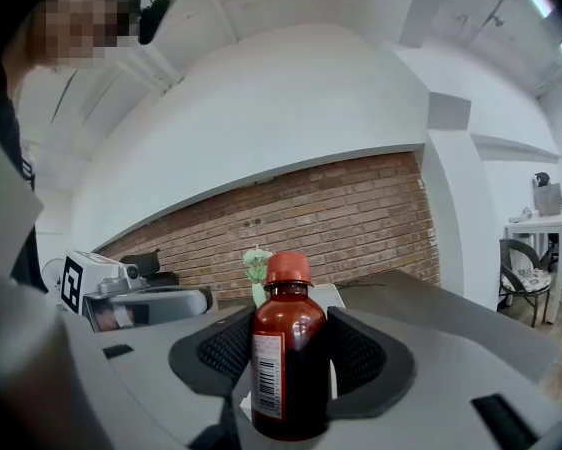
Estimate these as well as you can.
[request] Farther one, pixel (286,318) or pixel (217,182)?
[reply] Farther: pixel (217,182)
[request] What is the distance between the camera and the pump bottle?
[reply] I can't answer that: there isn't a pump bottle in the photo.
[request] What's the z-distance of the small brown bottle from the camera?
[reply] I'd estimate 8 cm.
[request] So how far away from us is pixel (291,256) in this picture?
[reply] The camera is 10 cm from pixel (291,256).
